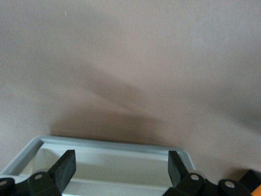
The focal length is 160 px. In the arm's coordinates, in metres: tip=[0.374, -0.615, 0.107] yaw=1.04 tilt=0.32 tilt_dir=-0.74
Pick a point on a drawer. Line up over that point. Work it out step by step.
Drawer: pixel (114, 149)
Going straight down, the gripper lands at: (130, 109)
Offset right in the image: about -0.028 m
Offset up in the image: about -0.073 m
Image right, in the arm's axes = (cos(yaw), sin(yaw)) = (cos(1.04), sin(1.04)) = (0.506, 0.862)
Image up, in the arm's axes = (-sin(yaw), cos(yaw)) = (-0.862, 0.506)
Move = offset right * image right + offset up * image up = -0.028 * (0.506, 0.862) + (-0.073) * (-0.862, 0.506) = (0.049, -0.061) m
Goal = tip + move = (0.374, -0.615) + (0.049, -0.061) = (0.423, -0.676) m
Distance to move = sqrt(0.049^2 + (-0.061)^2) = 0.078 m
Lined up before the move (within 0.02 m)? 0.078 >= 0.02, so no
